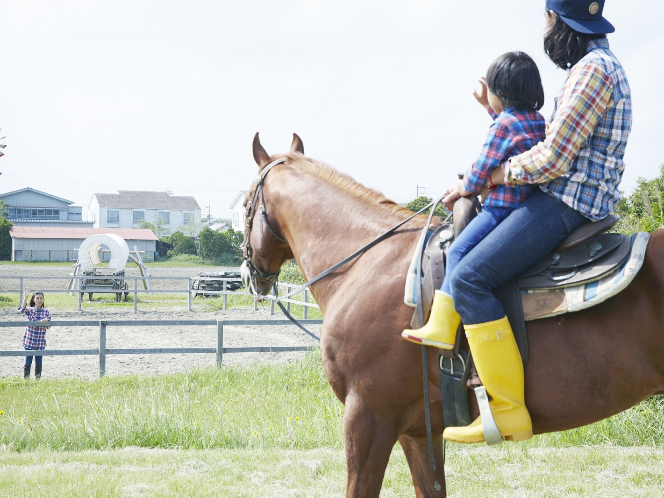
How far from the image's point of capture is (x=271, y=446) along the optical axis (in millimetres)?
6146

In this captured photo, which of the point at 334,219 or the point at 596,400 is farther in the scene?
the point at 334,219

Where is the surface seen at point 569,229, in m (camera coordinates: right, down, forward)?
(1.10, -0.09, 2.61)

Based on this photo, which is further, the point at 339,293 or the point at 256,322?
the point at 256,322

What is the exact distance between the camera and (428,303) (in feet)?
9.22

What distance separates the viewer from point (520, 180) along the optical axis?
2.58 metres

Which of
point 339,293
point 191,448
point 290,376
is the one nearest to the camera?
point 339,293

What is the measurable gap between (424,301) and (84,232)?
77.0 metres

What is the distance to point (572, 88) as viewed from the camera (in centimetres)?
252

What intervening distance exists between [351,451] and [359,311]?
718 mm

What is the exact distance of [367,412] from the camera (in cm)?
290

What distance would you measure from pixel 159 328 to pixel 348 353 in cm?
1624

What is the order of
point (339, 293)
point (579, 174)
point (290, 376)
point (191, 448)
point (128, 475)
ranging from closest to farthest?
point (579, 174)
point (339, 293)
point (128, 475)
point (191, 448)
point (290, 376)

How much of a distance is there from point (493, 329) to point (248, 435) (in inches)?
178

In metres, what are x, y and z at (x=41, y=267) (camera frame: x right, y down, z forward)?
(-27.14, 1.77, 53.33)

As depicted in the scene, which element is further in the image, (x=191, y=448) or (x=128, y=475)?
(x=191, y=448)

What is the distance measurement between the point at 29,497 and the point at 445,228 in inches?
155

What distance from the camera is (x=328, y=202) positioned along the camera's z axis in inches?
142

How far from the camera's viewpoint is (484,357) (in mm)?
2611

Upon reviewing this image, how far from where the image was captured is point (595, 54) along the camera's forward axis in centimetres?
254

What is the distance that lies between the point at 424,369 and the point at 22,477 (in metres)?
4.03

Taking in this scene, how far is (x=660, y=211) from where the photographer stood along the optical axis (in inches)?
264

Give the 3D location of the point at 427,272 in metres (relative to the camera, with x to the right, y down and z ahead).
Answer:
(0.48, 0.12, 2.87)
